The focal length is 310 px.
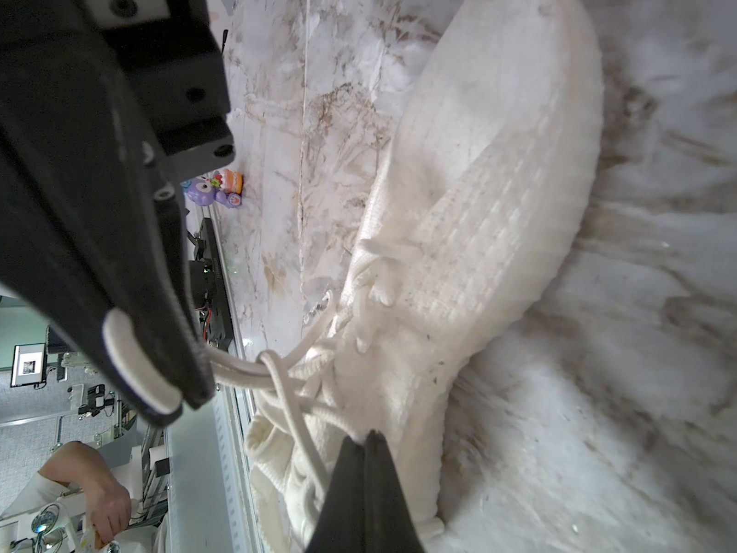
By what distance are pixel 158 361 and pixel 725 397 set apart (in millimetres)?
144

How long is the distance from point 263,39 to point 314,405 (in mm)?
379

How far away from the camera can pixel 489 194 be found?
0.098m

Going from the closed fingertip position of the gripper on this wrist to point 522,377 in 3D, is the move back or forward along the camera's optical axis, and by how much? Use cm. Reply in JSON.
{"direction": "forward", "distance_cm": 2.6}

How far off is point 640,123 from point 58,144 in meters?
0.152

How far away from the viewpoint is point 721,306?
0.084 meters

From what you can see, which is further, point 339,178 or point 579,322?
point 339,178

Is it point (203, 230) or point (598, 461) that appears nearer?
point (598, 461)

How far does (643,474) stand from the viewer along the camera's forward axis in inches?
3.73

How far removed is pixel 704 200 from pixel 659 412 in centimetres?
5.8

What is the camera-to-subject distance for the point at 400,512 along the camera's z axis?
6.5 cm

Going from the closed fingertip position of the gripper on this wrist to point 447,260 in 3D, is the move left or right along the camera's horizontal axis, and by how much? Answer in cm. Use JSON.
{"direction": "right", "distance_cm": 2.7}

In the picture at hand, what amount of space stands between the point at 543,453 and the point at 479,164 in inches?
3.94

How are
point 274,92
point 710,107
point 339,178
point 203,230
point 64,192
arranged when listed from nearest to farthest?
point 64,192, point 710,107, point 339,178, point 274,92, point 203,230

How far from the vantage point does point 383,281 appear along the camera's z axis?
0.115 meters

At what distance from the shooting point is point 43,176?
0.059 meters

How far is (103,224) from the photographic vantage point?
0.210 feet

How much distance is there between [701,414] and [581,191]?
0.217ft

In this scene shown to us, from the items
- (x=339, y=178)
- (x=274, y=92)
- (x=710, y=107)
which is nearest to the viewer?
(x=710, y=107)

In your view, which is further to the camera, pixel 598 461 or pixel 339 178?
pixel 339 178

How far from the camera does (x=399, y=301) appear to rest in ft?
0.369

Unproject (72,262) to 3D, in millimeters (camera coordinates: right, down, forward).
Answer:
(-60, -3, 62)

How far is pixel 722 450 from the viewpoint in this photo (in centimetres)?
8.3

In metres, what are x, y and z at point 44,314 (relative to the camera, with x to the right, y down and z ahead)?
(-0.065, 0.007, 0.061)

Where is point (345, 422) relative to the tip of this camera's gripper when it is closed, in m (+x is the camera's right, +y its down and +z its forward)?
(-0.007, -0.005, 0.008)

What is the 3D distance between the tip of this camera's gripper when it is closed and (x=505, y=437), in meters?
0.064

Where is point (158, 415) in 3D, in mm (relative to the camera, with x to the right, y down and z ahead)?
(-49, 30, 71)
